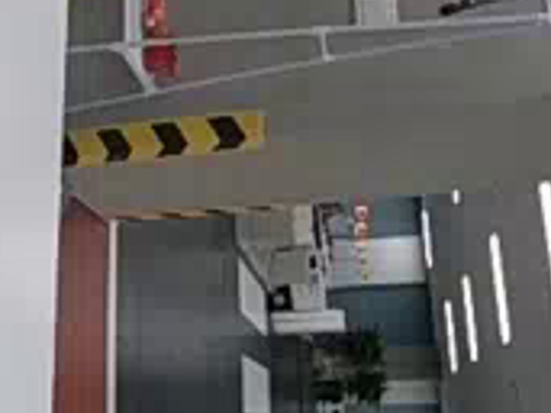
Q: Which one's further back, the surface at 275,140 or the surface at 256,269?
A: The surface at 256,269
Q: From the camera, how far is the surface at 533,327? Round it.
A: 7.5 m
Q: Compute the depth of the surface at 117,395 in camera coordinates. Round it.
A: 3.1 m
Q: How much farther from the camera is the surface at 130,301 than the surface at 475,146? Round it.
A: 1.0 m
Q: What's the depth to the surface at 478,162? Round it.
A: 2.6 m
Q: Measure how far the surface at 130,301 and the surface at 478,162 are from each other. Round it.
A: 1.7 m
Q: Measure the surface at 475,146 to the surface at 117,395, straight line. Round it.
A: 1.8 m
